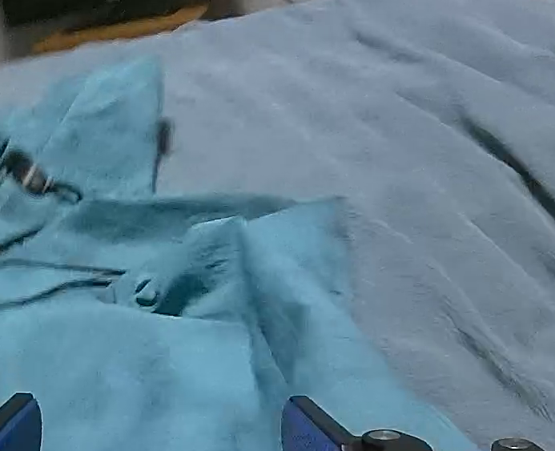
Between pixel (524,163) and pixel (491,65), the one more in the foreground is pixel (524,163).
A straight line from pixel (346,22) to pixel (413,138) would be four hundred twenty-five millimetres long.
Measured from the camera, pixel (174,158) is five hundred seventy-four millimetres away.
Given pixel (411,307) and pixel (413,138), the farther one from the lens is pixel (413,138).
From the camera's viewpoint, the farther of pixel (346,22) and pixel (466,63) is pixel (346,22).
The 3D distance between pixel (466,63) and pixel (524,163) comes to two hundred twenty-five millimetres.
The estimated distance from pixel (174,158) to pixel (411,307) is three hundred one millimetres.
